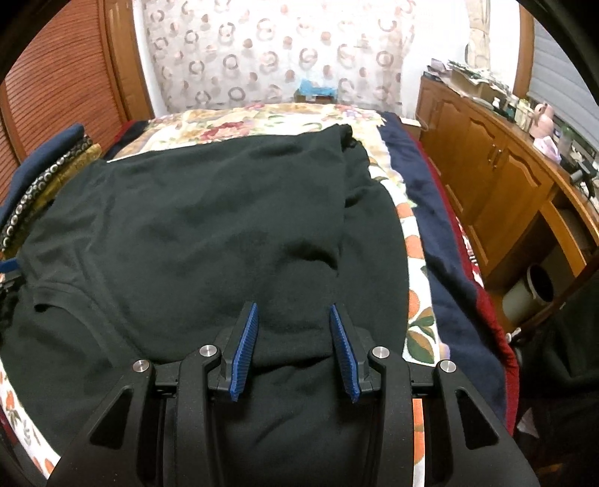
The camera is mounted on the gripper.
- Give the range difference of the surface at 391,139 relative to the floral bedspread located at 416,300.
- 74.3cm
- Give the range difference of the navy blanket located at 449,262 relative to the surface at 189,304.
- 31.7cm
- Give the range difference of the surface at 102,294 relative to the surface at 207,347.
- 4.2cm
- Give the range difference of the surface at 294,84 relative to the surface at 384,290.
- 143.7cm
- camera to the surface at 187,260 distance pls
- 13.9cm
